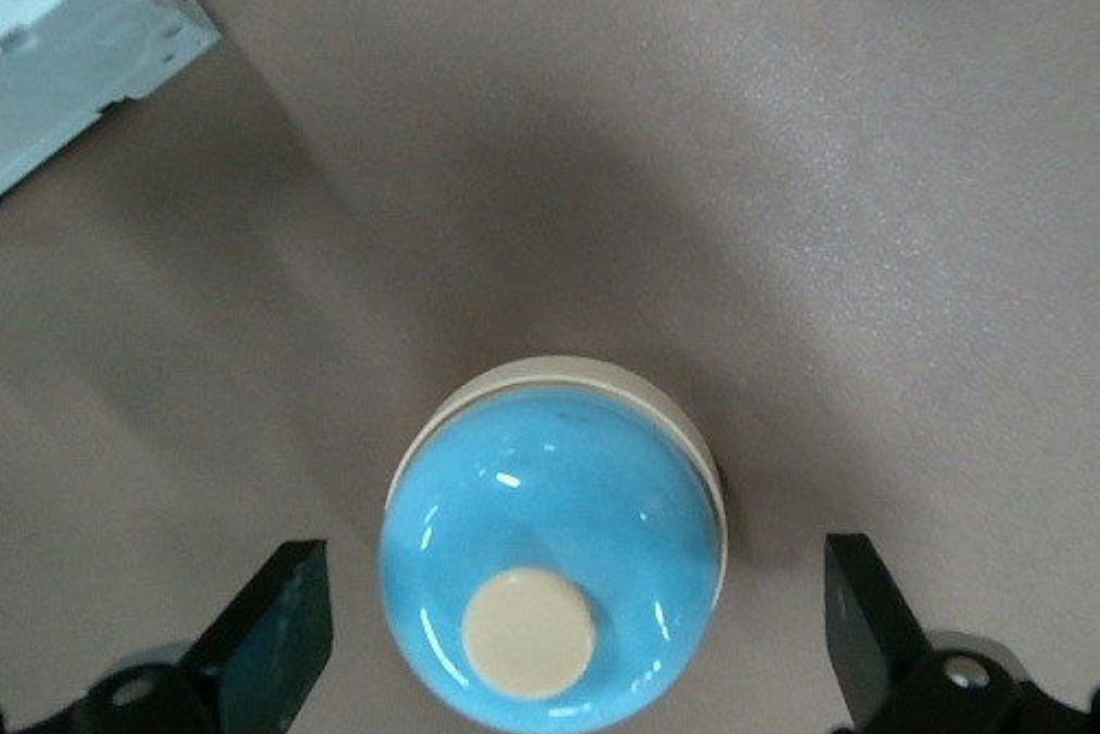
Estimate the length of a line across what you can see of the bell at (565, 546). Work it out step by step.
Physical span ≈ 5.8 cm
Endpoints: (380, 546), (726, 546)
Span in the image = 726 − 380 = 346 px
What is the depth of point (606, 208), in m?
0.157
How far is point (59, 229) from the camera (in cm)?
16.0
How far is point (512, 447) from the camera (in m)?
0.134
